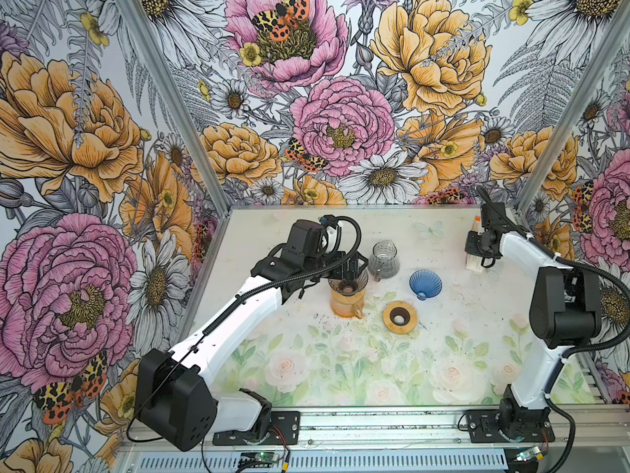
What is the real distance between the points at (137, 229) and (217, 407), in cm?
56.0
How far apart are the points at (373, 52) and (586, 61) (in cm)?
59.3
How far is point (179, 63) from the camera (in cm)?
86.3
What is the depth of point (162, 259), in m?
0.898
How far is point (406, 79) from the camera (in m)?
0.906
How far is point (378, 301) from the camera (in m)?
0.979
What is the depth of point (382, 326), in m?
0.916
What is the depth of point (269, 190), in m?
1.221
